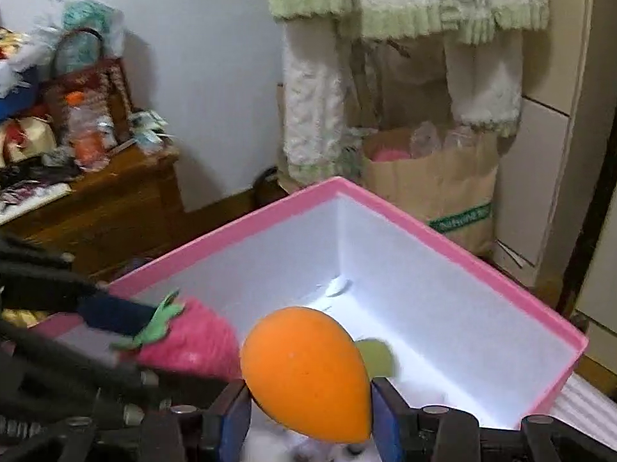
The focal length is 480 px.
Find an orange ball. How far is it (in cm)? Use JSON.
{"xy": [304, 370], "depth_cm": 13.5}
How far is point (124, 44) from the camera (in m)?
1.078
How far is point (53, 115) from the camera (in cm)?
94.2
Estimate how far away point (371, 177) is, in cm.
101.5
